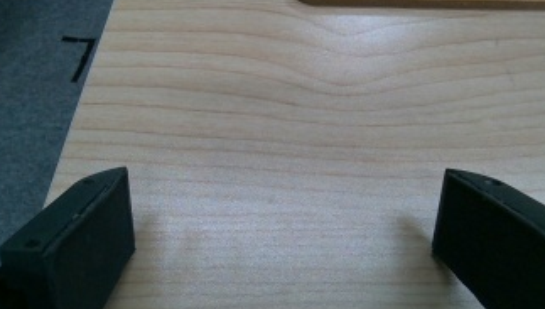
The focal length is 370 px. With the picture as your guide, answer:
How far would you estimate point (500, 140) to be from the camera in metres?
0.120

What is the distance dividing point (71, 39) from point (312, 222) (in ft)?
3.738

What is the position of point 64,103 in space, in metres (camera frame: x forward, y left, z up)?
(0.904, 0.529, 0.129)

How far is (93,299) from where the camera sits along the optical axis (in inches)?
2.67

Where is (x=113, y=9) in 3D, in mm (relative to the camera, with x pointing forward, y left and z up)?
(144, 64, 58)

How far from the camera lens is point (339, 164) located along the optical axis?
0.372 feet

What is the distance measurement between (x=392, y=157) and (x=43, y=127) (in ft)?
3.163

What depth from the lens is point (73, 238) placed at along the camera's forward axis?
0.062m

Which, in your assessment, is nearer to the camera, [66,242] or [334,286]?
[66,242]

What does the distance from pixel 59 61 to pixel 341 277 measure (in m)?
1.101

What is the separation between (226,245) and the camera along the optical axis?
99mm

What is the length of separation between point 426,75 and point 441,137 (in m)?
0.026

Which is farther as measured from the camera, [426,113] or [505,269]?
[426,113]

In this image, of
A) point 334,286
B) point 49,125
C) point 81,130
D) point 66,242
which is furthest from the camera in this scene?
point 49,125

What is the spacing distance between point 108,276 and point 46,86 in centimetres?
104.2

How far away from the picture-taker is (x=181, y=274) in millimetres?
94

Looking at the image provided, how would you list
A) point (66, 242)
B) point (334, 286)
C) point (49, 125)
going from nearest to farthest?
point (66, 242) < point (334, 286) < point (49, 125)

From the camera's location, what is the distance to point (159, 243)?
98mm

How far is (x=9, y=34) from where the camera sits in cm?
101.7

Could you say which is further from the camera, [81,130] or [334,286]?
[81,130]

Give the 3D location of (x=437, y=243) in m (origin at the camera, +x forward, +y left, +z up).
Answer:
(0.100, -0.044, -0.024)

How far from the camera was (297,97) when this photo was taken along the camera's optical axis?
12.6 cm

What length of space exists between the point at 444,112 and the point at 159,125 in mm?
94
